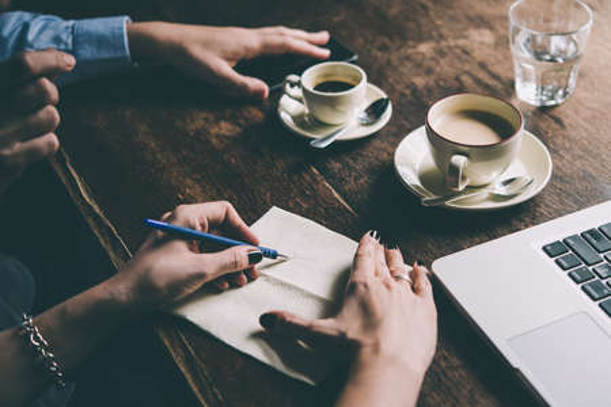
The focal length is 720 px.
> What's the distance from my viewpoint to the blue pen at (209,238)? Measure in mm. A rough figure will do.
646
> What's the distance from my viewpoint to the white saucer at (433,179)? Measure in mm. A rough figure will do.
727
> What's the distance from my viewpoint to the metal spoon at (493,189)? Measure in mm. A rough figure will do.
699
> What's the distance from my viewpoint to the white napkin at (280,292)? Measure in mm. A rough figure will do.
638
